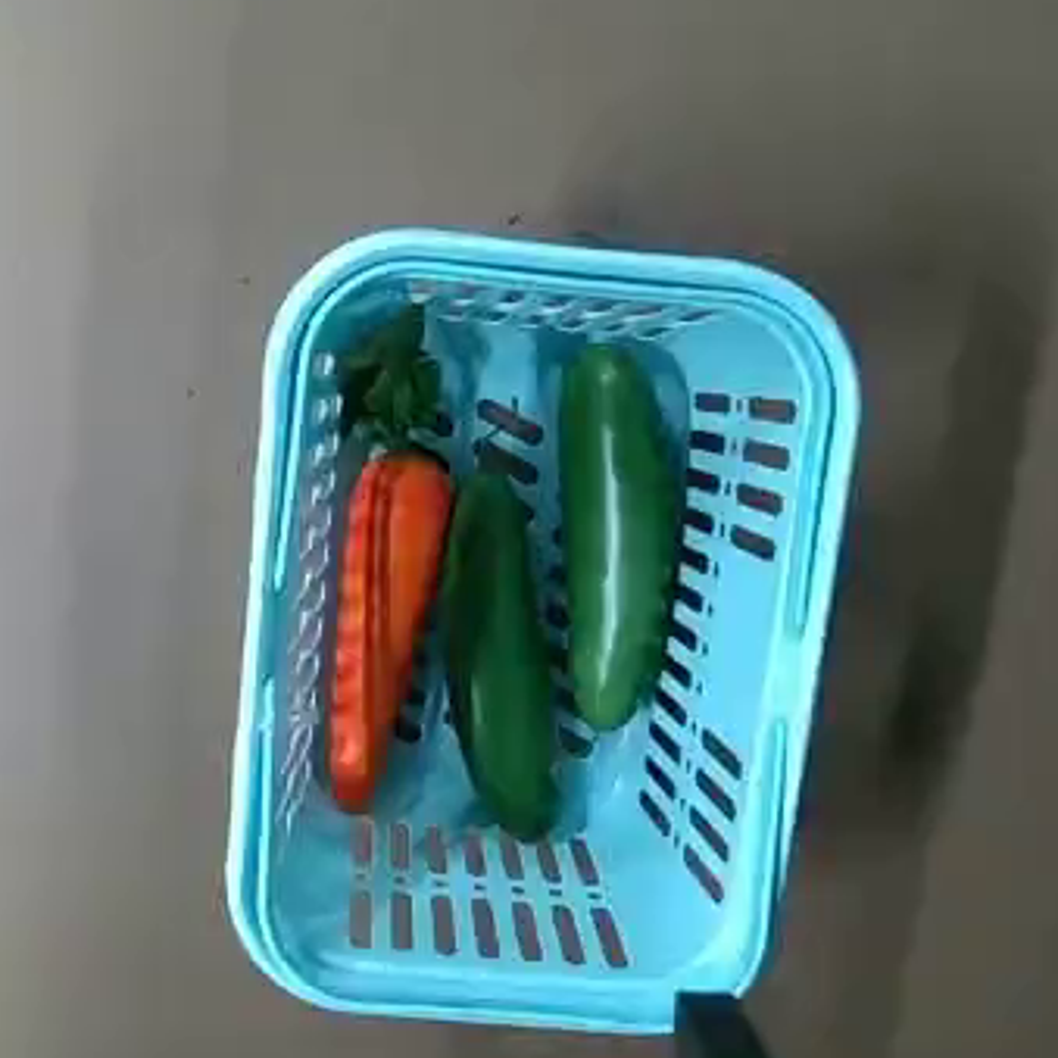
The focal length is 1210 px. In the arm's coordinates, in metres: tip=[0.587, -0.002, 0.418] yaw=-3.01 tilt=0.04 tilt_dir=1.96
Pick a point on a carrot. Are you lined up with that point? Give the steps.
Carrot: pixel (397, 519)
Going straight down, the gripper lands at: (364, 571)
Gap right in the picture ≈ 0.014 m
Gap up in the picture ≈ 0.022 m
Picture right, in the arm's axes = (cos(yaw), sin(yaw)) = (cos(-3.01), sin(-3.01)) = (-0.991, -0.131)
Picture up, in the arm's axes = (-sin(yaw), cos(yaw)) = (0.131, -0.991)
Move = gap right * picture right + gap up * picture up = 0.014 * (-0.991, -0.131) + 0.022 * (0.131, -0.991) = (-0.011, -0.024) m
Goal = tip + move = (0.587, -0.002) + (-0.011, -0.024) = (0.576, -0.026) m
Length of the move = sqrt((-0.011)^2 + (-0.024)^2) = 0.026 m
Lined up (within 0.02 m)? 0.026 >= 0.02, so no
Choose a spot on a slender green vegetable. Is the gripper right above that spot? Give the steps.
Slender green vegetable: pixel (619, 479)
Going straight down, the gripper lands at: (364, 571)
Gap right in the picture ≈ 0.109 m
Gap up in the picture ≈ 0.039 m
Picture right, in the arm's axes = (cos(yaw), sin(yaw)) = (cos(-3.01), sin(-3.01)) = (-0.991, -0.131)
Picture up, in the arm's axes = (-sin(yaw), cos(yaw)) = (0.131, -0.991)
Move = gap right * picture right + gap up * picture up = 0.109 * (-0.991, -0.131) + 0.039 * (0.131, -0.991) = (-0.103, -0.053) m
Goal = tip + move = (0.587, -0.002) + (-0.103, -0.053) = (0.484, -0.055) m
Length of the move = sqrt((-0.103)^2 + (-0.053)^2) = 0.116 m
Lined up (within 0.02 m)? 0.116 >= 0.02, so no
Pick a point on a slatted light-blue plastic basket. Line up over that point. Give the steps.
Slatted light-blue plastic basket: pixel (404, 909)
Going straight down, the gripper lands at: (364, 571)
Gap right in the picture ≈ 0.015 m
Gap up in the picture ≈ -0.129 m
Picture right, in the arm's axes = (cos(yaw), sin(yaw)) = (cos(-3.01), sin(-3.01)) = (-0.991, -0.131)
Picture up, in the arm's axes = (-sin(yaw), cos(yaw)) = (0.131, -0.991)
Move = gap right * picture right + gap up * picture up = 0.015 * (-0.991, -0.131) + (-0.129) * (0.131, -0.991) = (-0.032, 0.126) m
Goal = tip + move = (0.587, -0.002) + (-0.032, 0.126) = (0.555, 0.124) m
Length of the move = sqrt((-0.032)^2 + 0.126^2) = 0.130 m
Lined up before moving (within 0.02 m)? 0.130 >= 0.02, so no
